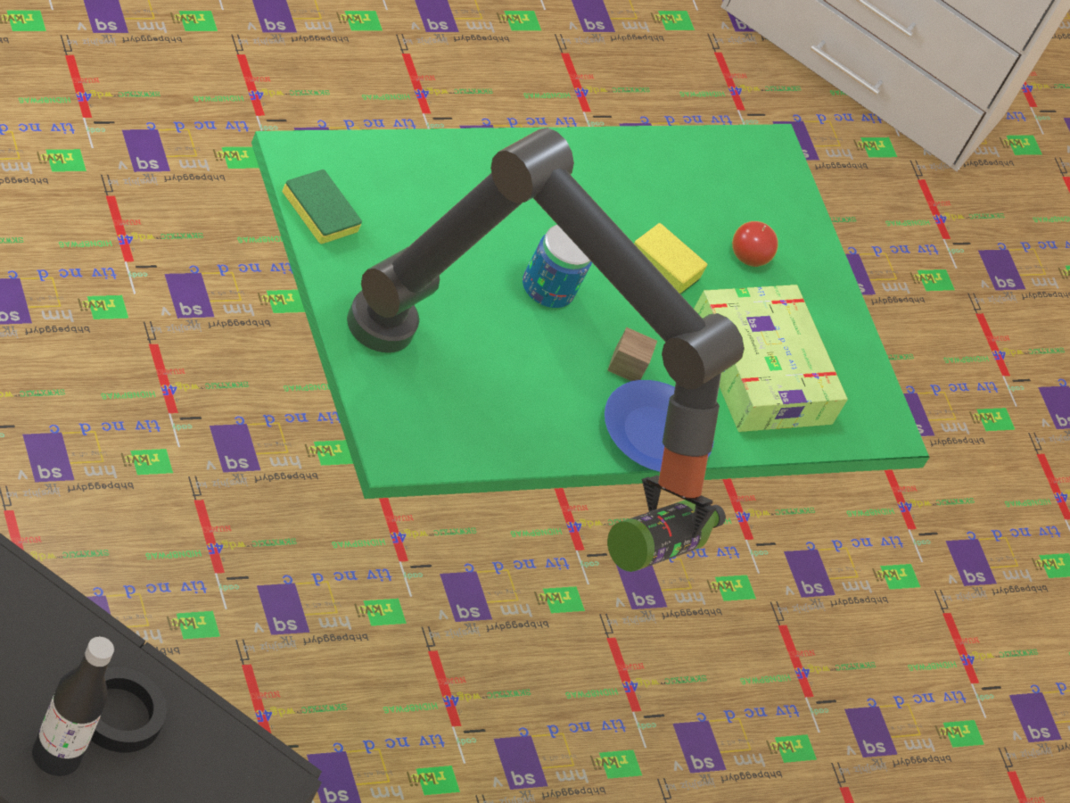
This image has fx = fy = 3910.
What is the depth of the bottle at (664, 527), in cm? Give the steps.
Actual size ≈ 6.6 cm
Endpoints: (658, 509), (675, 556)
Apparent size = √((675 - 658)² + (556 - 509)²) = 50 px
Distance = focal length · actual size / apparent size = 3910 · 6.6 / 50 = 516.1 cm
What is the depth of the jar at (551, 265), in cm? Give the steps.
Actual size ≈ 8.0 cm
Endpoints: (532, 256), (582, 281)
Apparent size = √((582 - 532)² + (281 - 256)²) = 56 px
Distance = focal length · actual size / apparent size = 3910 · 8.0 / 56 = 558.6 cm
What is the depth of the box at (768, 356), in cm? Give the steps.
Actual size ≈ 22.3 cm
Endpoints: (740, 288), (797, 427)
Apparent size = √((797 - 740)² + (427 - 288)²) = 150 px
Distance = focal length · actual size / apparent size = 3910 · 22.3 / 150 = 581.3 cm
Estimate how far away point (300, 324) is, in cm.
660.0
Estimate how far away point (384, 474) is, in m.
5.33
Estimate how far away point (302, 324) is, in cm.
660.1
